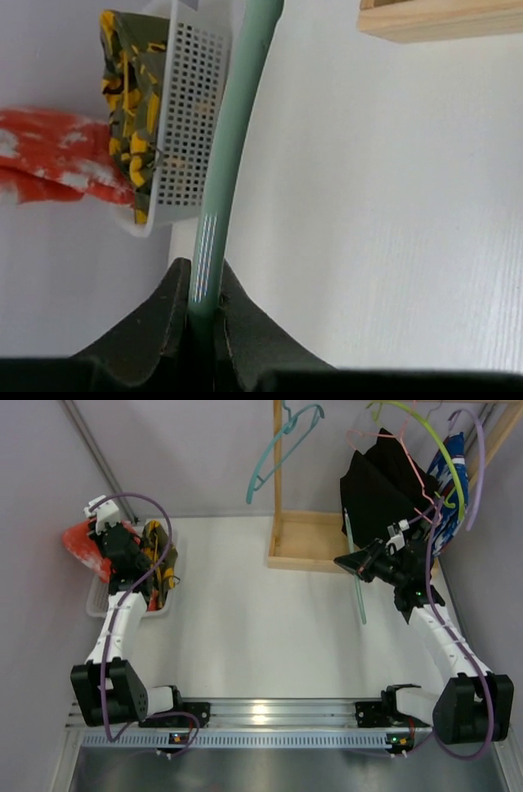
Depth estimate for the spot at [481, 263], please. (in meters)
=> 0.341 meters
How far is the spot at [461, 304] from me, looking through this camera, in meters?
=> 0.352 meters
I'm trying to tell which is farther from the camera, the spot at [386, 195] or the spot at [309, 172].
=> the spot at [309, 172]
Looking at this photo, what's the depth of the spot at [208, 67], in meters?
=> 0.676 meters
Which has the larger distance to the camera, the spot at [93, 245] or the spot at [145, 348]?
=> the spot at [93, 245]
